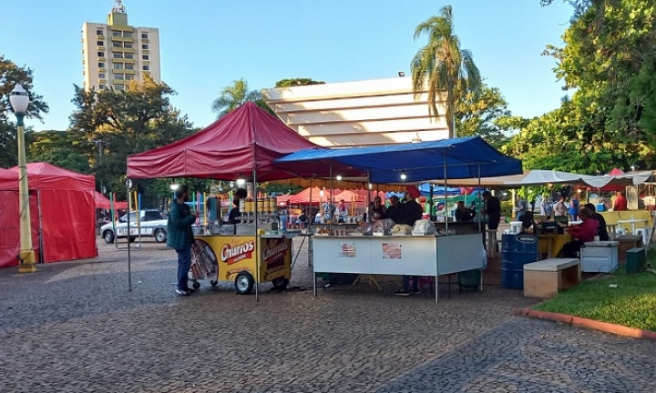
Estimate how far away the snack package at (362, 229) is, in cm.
987.5
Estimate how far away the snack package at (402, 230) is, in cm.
935.2
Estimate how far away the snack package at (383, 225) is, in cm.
969.5
